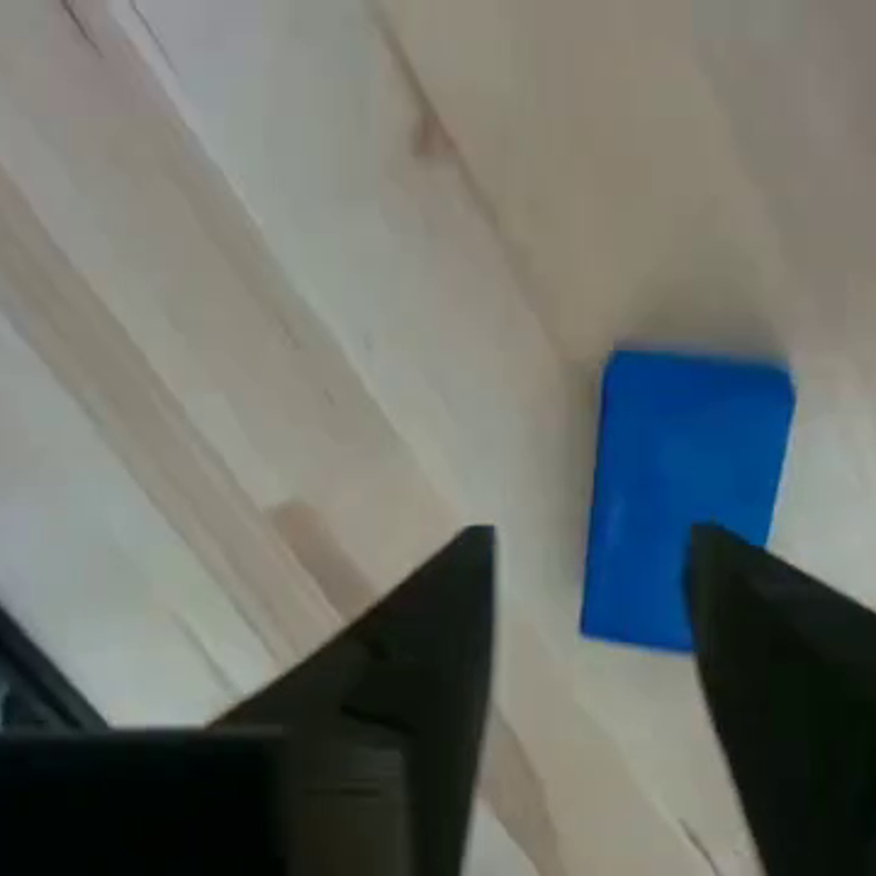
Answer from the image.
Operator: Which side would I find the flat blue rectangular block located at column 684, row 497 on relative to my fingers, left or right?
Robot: right
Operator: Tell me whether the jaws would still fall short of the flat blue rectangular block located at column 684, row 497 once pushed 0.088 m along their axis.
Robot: No.
